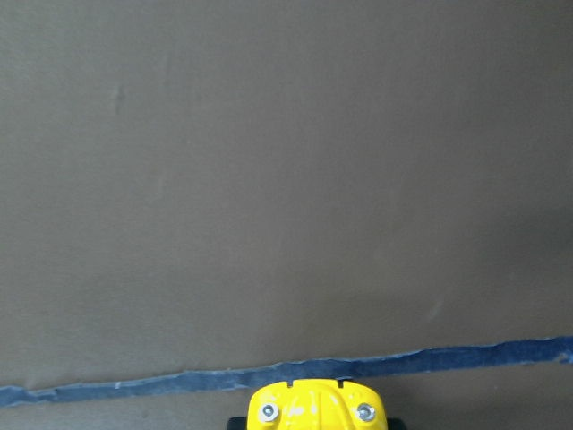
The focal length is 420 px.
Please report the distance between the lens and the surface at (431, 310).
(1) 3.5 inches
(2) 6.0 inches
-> 2
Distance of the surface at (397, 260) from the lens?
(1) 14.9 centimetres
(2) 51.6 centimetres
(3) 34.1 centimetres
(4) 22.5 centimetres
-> 1
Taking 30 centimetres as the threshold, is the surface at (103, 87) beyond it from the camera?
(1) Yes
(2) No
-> 2
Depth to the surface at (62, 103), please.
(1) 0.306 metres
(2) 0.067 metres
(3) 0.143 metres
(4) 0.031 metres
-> 3
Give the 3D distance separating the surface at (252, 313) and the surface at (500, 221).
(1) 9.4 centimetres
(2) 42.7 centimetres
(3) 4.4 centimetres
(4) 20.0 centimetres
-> 1
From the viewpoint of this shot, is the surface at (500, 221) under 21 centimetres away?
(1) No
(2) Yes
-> 2
